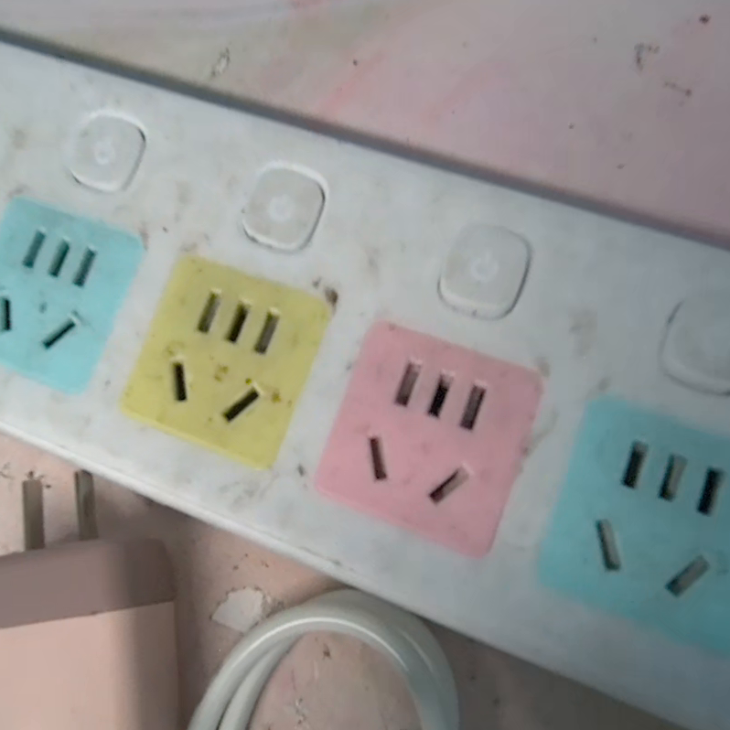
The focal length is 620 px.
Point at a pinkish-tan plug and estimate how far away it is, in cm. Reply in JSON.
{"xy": [58, 617], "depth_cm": 13.1}
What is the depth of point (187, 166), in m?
0.136
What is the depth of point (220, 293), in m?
0.131
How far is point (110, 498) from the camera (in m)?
0.157
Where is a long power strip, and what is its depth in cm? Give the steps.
Location: (710, 476)
Opposite edges: (301, 560), (454, 174)
Span in pixels = √((454 − 301)² + (560 − 174)²) = 415 px
Real span ≈ 8.0 cm
Distance = focal length × real span ÷ span in pixels = 620 × 8.0 ÷ 415 = 12.0 cm
